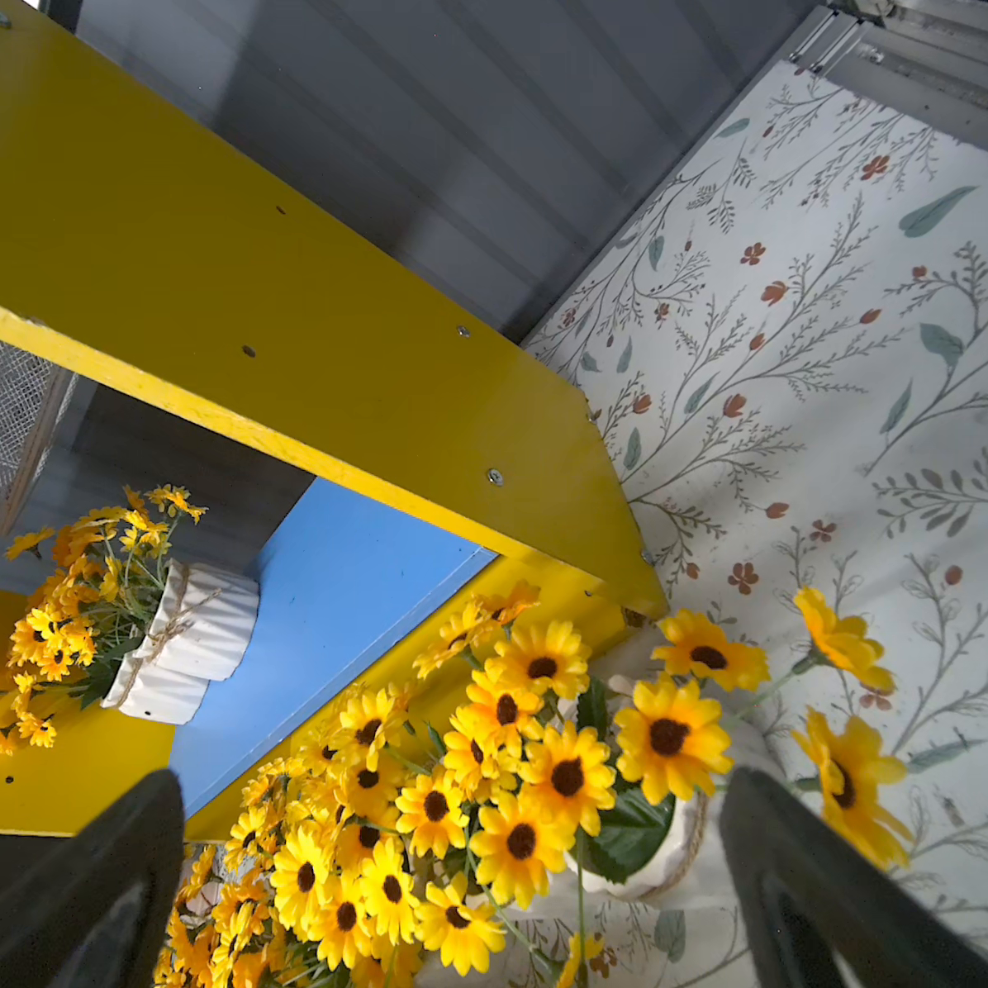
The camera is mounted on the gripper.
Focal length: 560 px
Input: Taking max over x of the image's centre point and the sunflower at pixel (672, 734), which would be picked, the object or the centre?
Output: The object
Input: After spinning the image a half circle, would the sunflower lie right or left of centre?
Output: Left
